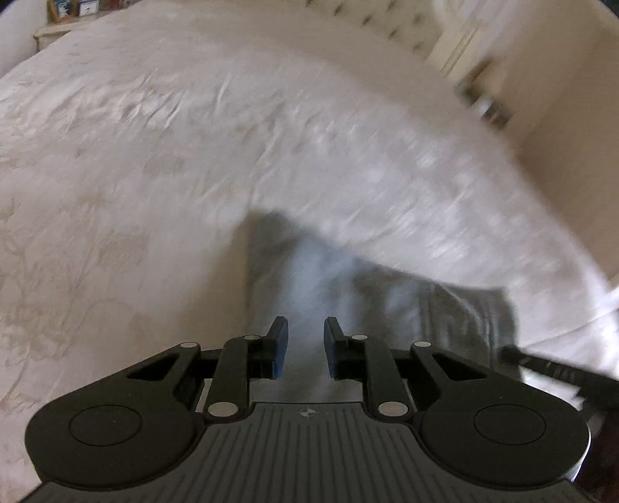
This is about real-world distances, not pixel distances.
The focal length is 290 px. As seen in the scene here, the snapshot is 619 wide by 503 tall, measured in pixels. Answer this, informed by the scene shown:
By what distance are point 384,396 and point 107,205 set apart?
0.273 meters

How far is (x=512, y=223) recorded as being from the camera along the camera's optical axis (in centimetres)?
48.5

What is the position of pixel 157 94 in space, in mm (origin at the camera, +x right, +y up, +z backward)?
(-233, 254, -338)

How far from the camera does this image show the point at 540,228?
0.554 m

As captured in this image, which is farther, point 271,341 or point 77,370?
point 77,370

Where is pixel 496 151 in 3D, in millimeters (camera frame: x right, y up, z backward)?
(611, 362, -751)

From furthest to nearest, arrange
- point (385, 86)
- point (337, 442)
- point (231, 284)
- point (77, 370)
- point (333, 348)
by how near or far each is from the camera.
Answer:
point (385, 86)
point (231, 284)
point (77, 370)
point (333, 348)
point (337, 442)

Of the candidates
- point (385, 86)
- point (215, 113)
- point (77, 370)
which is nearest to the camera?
point (77, 370)

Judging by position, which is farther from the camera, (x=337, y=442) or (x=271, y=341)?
(x=271, y=341)

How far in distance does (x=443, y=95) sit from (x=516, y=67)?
0.674 m

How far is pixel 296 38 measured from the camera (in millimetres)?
720

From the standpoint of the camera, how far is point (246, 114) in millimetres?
369

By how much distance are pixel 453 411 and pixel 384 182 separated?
1.184ft

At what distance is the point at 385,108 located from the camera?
55.8cm

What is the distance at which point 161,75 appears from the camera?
1.234ft

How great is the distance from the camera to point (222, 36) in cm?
56.6

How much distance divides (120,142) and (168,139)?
0.063 meters

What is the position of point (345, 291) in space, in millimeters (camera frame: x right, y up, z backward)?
(31, -26, -252)

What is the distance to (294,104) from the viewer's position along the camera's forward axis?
0.427 m

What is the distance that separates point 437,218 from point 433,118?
43.8 cm

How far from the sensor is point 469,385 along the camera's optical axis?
64 millimetres

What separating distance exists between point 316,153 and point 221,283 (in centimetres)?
22.8

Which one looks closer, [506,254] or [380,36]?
[506,254]
